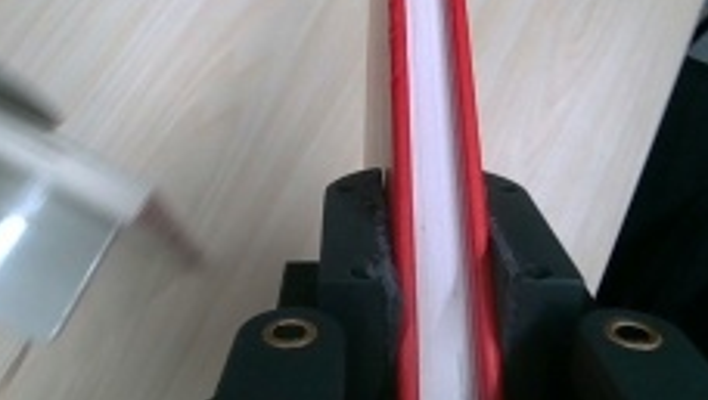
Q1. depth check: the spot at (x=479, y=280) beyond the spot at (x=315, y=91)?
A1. Nope.

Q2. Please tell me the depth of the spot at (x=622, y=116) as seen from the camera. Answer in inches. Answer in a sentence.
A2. The image puts the spot at (x=622, y=116) at a depth of 16.6 inches.

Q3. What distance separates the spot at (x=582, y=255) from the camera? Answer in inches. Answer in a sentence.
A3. The distance from the camera to the spot at (x=582, y=255) comes out to 15.5 inches.

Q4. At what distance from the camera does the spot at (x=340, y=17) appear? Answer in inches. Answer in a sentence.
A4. Along the camera's viewing axis, the spot at (x=340, y=17) is 16.7 inches out.

